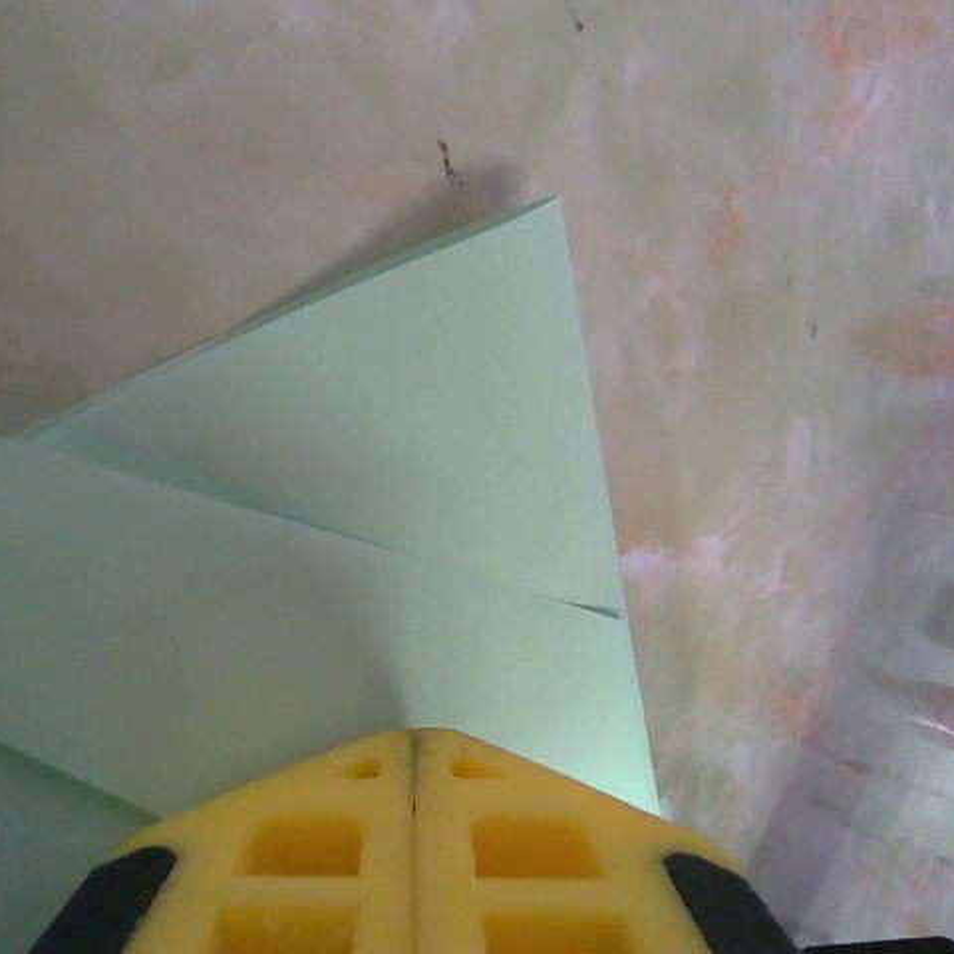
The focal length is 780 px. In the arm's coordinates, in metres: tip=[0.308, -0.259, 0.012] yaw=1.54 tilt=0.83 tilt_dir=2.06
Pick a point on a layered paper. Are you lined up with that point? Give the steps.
Layered paper: at (368, 499)
Going straight down, the gripper lands at: (414, 720)
Offset right in the picture ≈ -0.009 m
Offset up in the picture ≈ 0.028 m
Picture right, in the arm's axes = (cos(yaw), sin(yaw)) = (cos(1.54), sin(1.54)) = (0.031, 1.000)
Picture up, in the arm's axes = (-sin(yaw), cos(yaw)) = (-1.000, 0.031)
Move = offset right × picture right + offset up × picture up = -0.009 × (0.031, 1.000) + 0.028 × (-1.000, 0.031) = (-0.028, -0.008) m
Target = tip + move = (0.308, -0.259) + (-0.028, -0.008) = (0.280, -0.267) m
Distance to move = √((-0.028)² + (-0.008)²) = 0.029 m
Lined up (within 0.02 m)? 0.029 ≥ 0.02, so no
